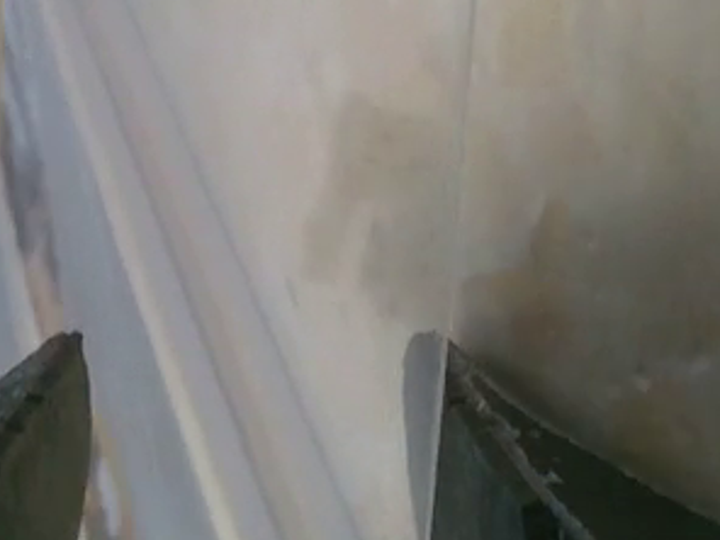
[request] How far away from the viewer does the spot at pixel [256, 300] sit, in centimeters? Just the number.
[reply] 23
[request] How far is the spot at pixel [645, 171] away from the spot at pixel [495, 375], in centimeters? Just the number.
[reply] 4
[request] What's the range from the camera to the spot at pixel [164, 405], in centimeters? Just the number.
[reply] 34
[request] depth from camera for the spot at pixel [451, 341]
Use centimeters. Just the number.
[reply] 15
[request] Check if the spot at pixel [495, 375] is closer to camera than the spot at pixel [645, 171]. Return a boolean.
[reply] False
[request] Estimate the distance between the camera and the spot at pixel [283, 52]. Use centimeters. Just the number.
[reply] 19
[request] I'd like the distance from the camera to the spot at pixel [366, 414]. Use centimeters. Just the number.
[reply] 19
